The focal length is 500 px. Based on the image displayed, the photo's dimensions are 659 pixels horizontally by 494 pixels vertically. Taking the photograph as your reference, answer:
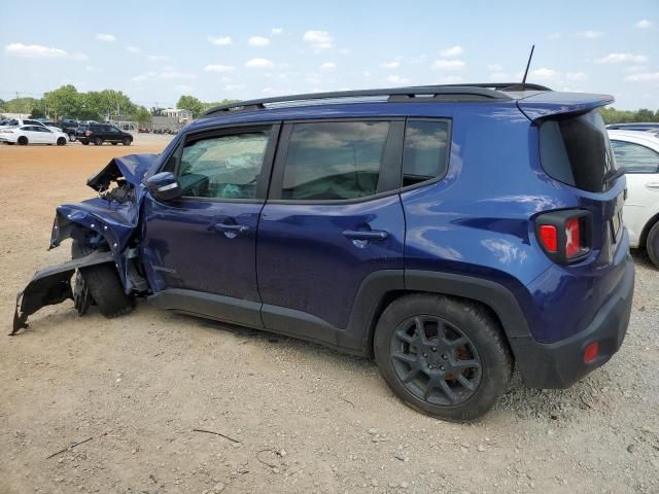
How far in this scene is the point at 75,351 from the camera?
3.82 m

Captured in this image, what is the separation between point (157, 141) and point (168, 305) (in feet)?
155

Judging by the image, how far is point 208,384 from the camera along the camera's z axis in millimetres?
3307

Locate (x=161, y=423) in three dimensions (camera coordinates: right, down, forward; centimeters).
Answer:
(-98, 102, 291)

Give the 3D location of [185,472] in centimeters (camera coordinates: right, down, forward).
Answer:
(-72, 114, 252)

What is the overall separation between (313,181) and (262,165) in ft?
1.45

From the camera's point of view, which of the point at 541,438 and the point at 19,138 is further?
the point at 19,138

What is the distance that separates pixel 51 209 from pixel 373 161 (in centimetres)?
850

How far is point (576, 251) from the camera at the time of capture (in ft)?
7.96

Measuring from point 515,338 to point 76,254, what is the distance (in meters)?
4.10

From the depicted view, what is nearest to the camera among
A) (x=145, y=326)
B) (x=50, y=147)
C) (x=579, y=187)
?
(x=579, y=187)

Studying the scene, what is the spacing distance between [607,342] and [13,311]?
4767 millimetres

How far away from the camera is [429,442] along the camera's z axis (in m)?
2.68

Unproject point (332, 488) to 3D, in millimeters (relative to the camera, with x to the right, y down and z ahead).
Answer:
(12, 1155, 2396)

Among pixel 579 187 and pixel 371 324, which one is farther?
pixel 371 324

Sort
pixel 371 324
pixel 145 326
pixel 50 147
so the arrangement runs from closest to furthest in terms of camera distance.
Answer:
pixel 371 324 → pixel 145 326 → pixel 50 147

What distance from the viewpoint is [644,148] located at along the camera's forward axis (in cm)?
584

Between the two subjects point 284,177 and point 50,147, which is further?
point 50,147

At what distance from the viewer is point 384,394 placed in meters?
3.12

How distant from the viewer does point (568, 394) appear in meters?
3.07

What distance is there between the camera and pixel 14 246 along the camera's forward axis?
6719 millimetres

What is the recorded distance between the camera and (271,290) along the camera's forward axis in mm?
3324

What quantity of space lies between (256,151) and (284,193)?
417 mm
